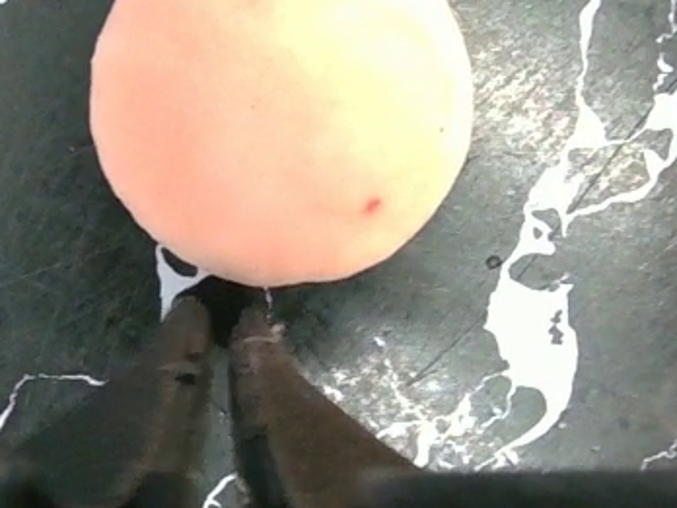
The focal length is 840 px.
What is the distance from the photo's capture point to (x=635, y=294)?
0.154 metres

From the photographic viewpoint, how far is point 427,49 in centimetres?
12.2

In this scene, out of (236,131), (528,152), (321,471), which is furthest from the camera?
(528,152)

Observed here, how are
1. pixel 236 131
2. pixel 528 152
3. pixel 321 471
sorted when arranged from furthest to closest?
pixel 528 152 → pixel 236 131 → pixel 321 471

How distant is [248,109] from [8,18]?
45mm

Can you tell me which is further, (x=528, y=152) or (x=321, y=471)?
(x=528, y=152)

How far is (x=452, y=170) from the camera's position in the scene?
13.3cm

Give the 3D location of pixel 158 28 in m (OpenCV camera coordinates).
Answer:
(-0.026, -0.033, 0.118)

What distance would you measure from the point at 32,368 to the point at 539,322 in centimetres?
9.3

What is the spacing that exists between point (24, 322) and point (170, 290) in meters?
0.028

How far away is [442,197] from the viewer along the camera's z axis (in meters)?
0.136

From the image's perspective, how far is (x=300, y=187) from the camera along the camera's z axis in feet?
0.410

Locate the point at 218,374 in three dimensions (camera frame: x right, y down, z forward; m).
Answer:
(-0.023, 0.022, 0.155)

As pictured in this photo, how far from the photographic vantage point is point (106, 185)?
0.461 feet

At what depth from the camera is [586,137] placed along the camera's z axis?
14.3 cm

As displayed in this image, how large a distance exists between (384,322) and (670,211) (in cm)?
5.1

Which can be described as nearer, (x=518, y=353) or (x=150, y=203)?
(x=150, y=203)

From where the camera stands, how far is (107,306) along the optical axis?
148mm

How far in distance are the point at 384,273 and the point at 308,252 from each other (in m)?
0.022

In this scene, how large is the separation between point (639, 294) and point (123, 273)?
0.090m

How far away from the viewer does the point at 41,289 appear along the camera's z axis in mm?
146

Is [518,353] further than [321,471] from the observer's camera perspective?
Yes

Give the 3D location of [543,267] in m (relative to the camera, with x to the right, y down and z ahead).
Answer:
(0.035, 0.002, 0.151)
